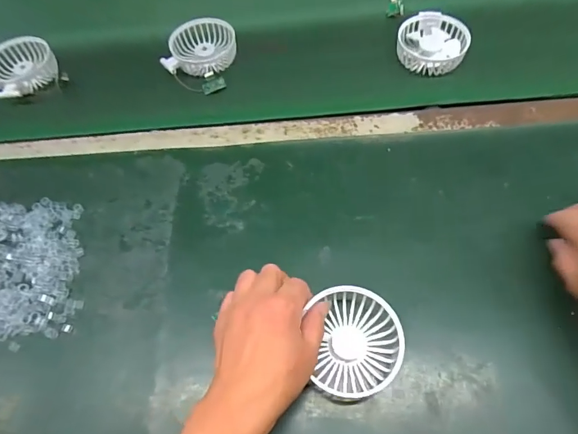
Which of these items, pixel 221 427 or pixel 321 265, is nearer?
pixel 221 427

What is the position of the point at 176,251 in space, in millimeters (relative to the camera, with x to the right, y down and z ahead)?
(-118, 36, 419)

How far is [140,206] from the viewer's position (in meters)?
0.45

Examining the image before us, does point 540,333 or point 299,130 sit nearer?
point 540,333

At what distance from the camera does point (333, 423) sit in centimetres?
33.6

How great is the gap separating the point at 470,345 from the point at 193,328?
25.8cm

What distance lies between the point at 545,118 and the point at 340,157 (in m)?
0.25

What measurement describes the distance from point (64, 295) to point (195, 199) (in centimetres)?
16.0

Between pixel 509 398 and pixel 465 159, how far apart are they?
0.24m

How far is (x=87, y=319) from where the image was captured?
390 mm

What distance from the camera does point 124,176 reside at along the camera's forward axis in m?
0.47

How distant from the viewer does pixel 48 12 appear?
2.445 ft

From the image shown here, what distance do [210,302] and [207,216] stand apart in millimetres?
93

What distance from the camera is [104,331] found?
1.262ft

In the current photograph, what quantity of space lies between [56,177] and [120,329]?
0.20m

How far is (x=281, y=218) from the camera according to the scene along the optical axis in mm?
432

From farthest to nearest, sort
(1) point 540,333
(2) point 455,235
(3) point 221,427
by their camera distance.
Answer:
(2) point 455,235, (1) point 540,333, (3) point 221,427

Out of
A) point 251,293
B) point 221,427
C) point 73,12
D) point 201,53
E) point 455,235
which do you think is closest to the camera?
point 221,427

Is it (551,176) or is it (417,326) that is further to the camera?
(551,176)

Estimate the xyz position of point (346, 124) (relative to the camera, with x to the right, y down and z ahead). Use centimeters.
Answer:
(7.0, -11.3, 48.9)

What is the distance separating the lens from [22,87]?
0.53 meters

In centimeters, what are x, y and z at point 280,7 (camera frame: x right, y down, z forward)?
(-2.0, -49.3, 94.2)

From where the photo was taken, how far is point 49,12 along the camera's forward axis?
74.5 cm
